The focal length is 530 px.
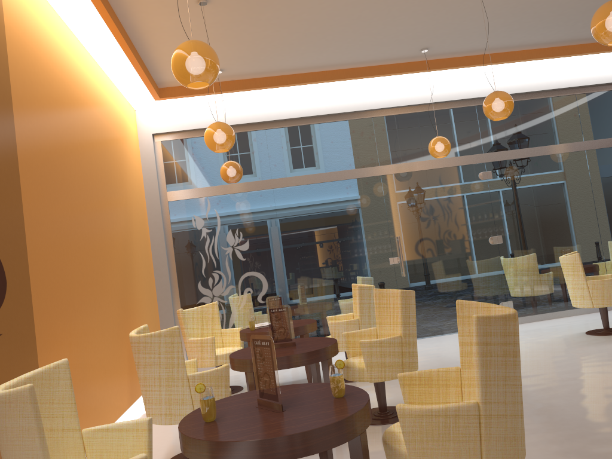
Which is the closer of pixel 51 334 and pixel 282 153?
pixel 51 334

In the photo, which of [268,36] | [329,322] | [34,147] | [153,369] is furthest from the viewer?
[268,36]

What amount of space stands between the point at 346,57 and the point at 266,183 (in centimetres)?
212

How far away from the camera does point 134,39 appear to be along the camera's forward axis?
5.80 metres

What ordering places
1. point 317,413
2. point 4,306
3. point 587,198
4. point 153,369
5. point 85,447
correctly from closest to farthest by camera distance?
point 317,413, point 85,447, point 4,306, point 153,369, point 587,198

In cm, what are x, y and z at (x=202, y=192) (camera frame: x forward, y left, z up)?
(776, 152, 54)

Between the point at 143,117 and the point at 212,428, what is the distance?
249 inches

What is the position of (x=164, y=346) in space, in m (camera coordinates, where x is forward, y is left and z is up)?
(3.59, 0.96, -0.79)

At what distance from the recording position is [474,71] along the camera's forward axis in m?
8.04

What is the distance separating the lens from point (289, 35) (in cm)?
622

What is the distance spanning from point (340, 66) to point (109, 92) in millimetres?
3111

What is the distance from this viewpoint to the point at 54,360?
3779 mm

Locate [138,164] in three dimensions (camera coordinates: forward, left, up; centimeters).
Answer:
(748, 236, 92)

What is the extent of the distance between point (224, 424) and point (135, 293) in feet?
14.5

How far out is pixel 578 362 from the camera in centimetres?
522

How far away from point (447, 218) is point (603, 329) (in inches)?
101

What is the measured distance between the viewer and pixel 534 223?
8.12 metres

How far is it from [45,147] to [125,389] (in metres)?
2.61

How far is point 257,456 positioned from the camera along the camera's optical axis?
6.54 feet

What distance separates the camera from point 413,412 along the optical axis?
2150mm

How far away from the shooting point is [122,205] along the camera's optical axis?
20.6ft

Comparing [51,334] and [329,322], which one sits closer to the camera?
[51,334]

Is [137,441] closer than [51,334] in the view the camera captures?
Yes
